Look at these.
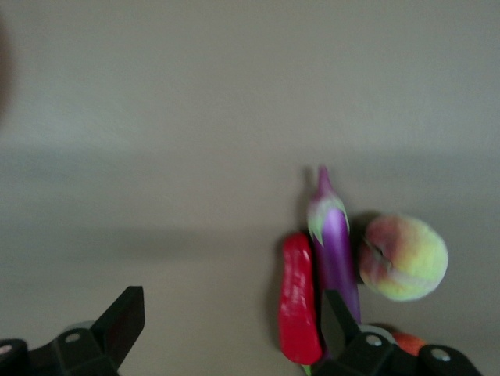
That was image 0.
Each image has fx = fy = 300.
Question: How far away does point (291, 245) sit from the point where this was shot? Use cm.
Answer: Around 29.5 cm

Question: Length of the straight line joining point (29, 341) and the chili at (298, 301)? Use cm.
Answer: Around 28.7 cm

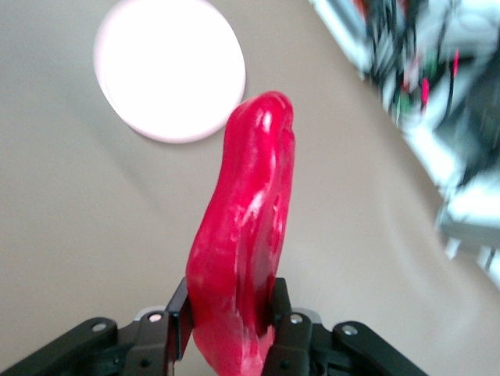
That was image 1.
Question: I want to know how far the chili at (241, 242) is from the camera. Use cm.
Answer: Around 11.4 cm

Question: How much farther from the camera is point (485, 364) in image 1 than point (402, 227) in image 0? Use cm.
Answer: 25.3 cm

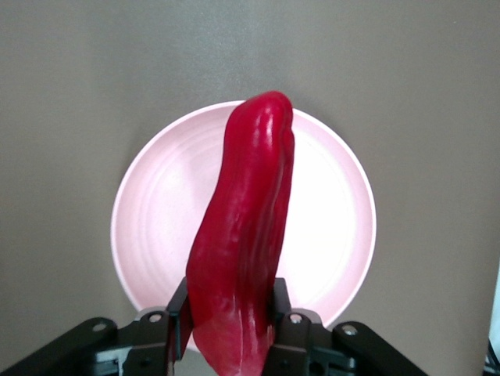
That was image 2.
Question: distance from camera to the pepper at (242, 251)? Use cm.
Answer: Around 12.0 cm

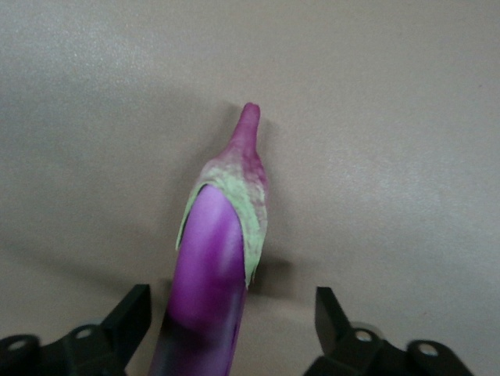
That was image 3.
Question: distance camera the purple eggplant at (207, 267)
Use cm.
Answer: Around 11.9 cm

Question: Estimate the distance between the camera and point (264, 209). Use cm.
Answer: Around 12.6 cm

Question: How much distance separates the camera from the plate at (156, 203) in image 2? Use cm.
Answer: Around 23.4 cm

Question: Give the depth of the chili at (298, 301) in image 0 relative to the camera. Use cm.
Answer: Around 29.3 cm

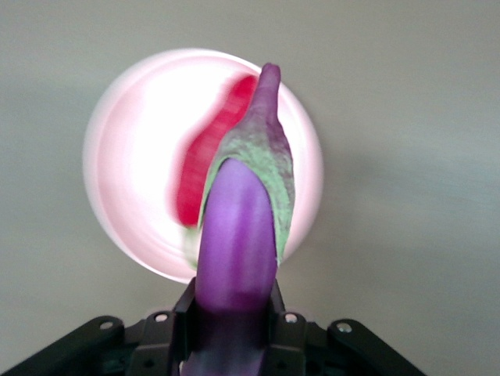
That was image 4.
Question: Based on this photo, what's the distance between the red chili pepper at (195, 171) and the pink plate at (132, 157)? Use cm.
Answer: Around 6.0 cm

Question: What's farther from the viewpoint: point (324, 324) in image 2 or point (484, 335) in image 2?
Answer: Point (484, 335) in image 2

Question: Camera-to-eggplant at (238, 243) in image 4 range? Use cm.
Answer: Around 11.6 cm

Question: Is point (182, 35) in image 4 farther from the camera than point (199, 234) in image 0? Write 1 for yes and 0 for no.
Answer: 0

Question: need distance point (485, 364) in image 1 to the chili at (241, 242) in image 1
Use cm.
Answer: Around 63.8 cm

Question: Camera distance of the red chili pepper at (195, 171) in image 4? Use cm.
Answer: Around 27.7 cm

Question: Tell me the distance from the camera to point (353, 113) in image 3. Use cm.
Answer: Around 14.8 cm

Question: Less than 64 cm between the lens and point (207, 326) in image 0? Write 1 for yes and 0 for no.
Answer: 1

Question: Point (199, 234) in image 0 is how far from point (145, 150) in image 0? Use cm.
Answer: Around 9.9 cm

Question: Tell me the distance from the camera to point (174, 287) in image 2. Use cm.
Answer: Around 24.6 cm

